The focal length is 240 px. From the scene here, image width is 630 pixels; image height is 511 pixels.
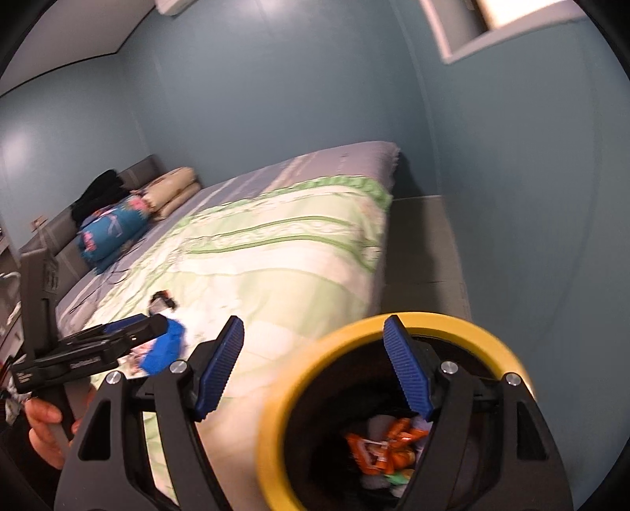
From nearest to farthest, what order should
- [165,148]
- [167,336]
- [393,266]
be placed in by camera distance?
[167,336]
[393,266]
[165,148]

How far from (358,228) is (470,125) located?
0.446 metres

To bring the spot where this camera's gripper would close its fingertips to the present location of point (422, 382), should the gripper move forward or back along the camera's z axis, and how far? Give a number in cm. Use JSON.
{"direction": "back", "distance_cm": 5.9}

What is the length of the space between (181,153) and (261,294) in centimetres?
226.4

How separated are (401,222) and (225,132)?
1.559 metres

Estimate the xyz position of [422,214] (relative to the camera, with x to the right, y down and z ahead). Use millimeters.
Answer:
(684, -259, 1418)

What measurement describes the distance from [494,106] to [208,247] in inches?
33.39

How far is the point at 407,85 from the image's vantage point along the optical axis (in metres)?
1.158

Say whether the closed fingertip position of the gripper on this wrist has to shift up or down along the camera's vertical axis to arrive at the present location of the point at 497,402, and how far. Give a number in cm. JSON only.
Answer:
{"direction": "down", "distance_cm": 1.9}

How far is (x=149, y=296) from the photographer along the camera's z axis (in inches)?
23.79

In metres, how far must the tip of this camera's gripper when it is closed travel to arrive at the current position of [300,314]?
0.240

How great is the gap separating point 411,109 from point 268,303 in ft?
4.920

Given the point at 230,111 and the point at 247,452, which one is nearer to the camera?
the point at 247,452

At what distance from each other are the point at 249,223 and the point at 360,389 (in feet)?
1.918

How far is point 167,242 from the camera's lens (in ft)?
3.102

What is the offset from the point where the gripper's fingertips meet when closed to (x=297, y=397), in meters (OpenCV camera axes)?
(-0.020, 0.118, 0.100)

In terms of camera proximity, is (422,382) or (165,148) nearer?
(422,382)

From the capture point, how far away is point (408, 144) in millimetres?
1413

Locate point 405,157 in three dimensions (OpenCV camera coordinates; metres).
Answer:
(0.618, -0.667, 1.473)

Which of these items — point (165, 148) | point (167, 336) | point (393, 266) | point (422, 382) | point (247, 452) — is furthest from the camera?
point (165, 148)

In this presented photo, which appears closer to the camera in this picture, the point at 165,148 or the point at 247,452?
the point at 247,452

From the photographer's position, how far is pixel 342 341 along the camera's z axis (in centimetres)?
26.1

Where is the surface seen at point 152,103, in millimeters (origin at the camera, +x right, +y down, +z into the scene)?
(-1652, -1544, 1683)

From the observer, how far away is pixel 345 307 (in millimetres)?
399

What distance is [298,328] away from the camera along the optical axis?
1.124 feet

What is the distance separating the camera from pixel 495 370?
0.565 ft

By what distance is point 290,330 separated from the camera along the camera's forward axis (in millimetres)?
339
